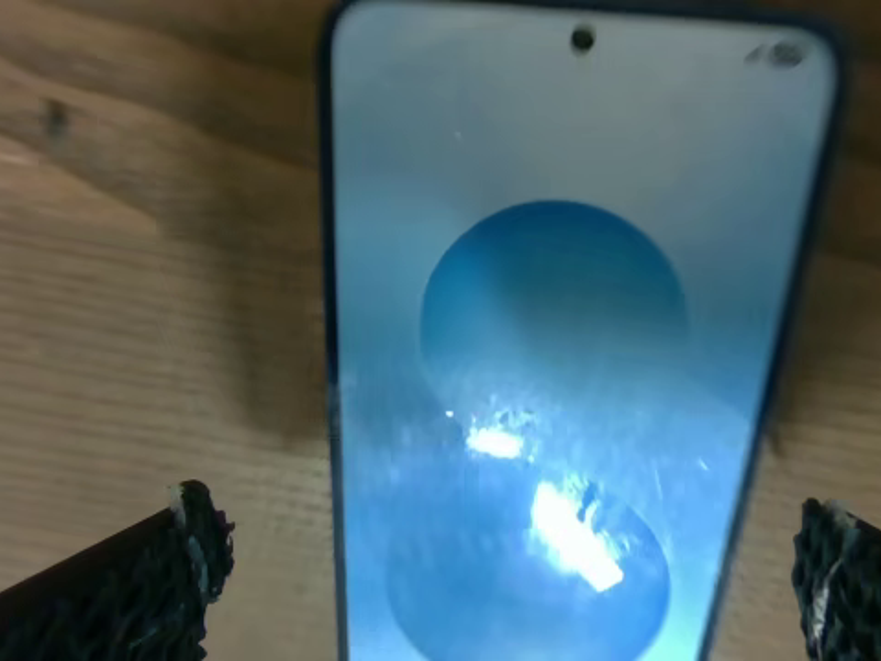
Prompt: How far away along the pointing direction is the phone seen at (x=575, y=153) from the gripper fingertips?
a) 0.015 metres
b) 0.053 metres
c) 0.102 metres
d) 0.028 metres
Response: d) 0.028 metres

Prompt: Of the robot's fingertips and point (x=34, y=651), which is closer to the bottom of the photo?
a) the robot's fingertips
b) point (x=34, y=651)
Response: b) point (x=34, y=651)

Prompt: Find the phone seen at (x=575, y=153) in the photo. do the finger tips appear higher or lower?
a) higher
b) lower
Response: b) lower

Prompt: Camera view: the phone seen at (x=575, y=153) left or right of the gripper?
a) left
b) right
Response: b) right

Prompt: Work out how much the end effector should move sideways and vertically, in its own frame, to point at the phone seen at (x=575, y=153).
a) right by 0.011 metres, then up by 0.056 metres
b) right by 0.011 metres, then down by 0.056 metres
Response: a) right by 0.011 metres, then up by 0.056 metres

